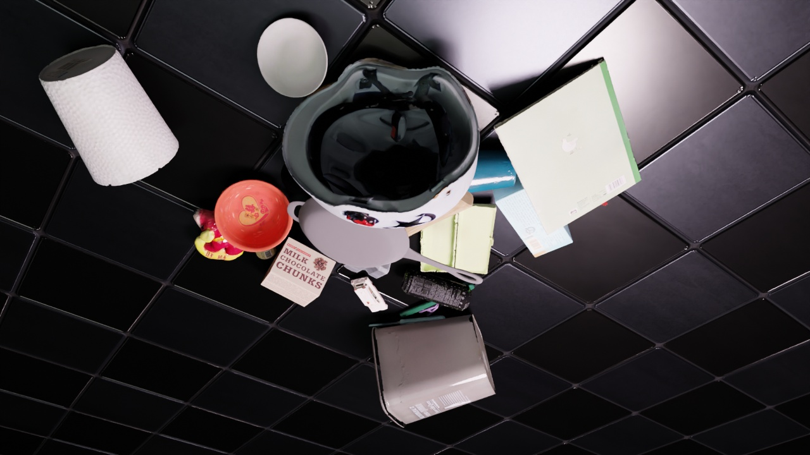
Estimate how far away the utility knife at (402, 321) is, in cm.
129.8
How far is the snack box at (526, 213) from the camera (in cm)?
101.2
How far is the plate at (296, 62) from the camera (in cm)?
80.0
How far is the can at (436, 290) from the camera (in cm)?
116.1
